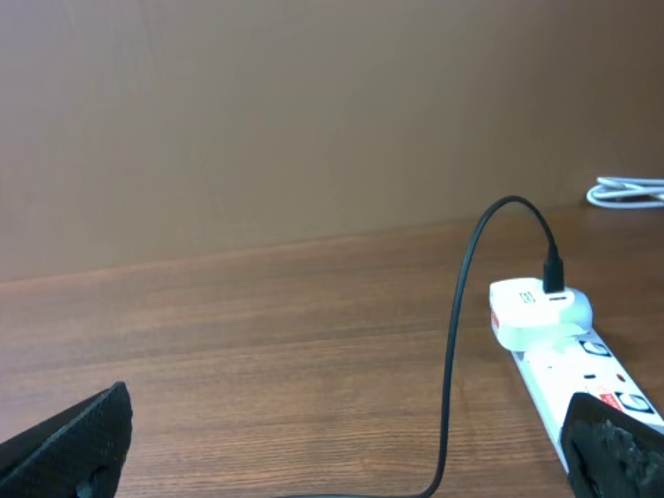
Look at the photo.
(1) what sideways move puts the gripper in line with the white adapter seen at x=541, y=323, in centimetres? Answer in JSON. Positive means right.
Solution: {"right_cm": 13.8}
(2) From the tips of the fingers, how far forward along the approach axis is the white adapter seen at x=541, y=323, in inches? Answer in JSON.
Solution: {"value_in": 7.9}
